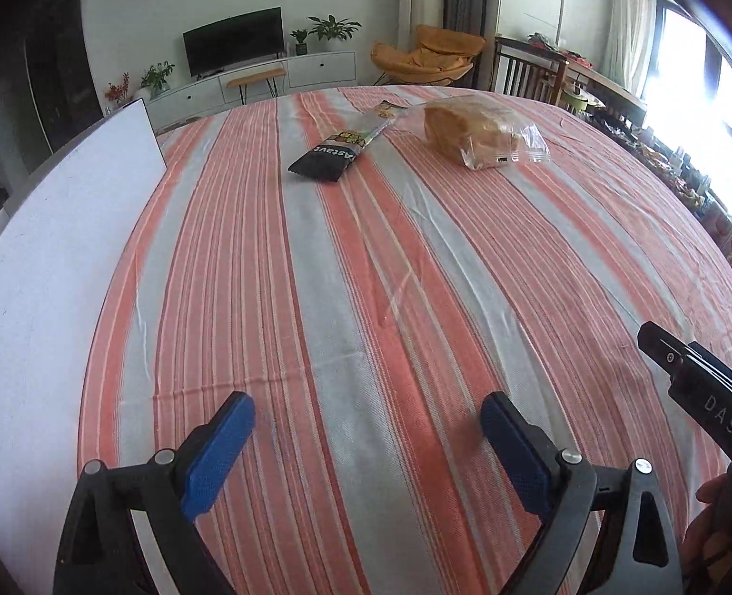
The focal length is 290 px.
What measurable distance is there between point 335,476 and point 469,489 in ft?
0.17

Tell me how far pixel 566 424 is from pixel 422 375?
7.4 centimetres

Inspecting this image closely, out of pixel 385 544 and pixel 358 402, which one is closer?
pixel 385 544

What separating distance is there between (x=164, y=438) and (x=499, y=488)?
14.7 centimetres

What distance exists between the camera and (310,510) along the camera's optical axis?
8.7 cm

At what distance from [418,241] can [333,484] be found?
0.14m

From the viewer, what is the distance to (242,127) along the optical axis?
318 mm

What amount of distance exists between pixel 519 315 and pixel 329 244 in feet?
0.37

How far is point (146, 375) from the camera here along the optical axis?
117mm

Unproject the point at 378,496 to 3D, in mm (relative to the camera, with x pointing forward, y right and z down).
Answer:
(90, 5, 73)

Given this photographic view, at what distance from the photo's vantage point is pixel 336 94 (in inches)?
15.53

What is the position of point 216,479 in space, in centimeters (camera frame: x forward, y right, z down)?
(7.0, -4.7, 5.6)

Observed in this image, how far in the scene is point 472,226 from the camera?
0.18 meters

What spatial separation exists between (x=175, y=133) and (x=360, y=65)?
2453 millimetres

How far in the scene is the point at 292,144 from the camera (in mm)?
263

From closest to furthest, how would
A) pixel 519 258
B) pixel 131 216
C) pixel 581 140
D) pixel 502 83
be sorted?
pixel 519 258 < pixel 131 216 < pixel 581 140 < pixel 502 83

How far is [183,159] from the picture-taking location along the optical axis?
10.75 inches

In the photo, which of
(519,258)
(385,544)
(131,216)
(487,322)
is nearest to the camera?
(385,544)

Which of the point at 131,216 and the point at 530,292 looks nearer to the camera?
the point at 530,292

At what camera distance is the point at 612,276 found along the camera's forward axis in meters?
0.16

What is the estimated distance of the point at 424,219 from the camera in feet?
0.60

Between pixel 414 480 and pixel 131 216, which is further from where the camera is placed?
pixel 131 216

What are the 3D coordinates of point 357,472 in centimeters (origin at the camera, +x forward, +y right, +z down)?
(9.6, -0.3, 6.6)
